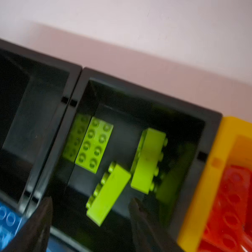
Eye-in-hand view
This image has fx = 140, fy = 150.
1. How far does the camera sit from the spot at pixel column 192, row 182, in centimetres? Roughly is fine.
12cm.
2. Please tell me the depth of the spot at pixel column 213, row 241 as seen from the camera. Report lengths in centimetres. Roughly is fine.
14cm.
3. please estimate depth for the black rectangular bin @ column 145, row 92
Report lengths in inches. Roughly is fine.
5in.
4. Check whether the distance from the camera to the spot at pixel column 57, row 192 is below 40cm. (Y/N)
Y.
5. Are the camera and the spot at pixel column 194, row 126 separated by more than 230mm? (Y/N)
N.
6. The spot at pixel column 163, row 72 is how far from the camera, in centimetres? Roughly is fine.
22cm.
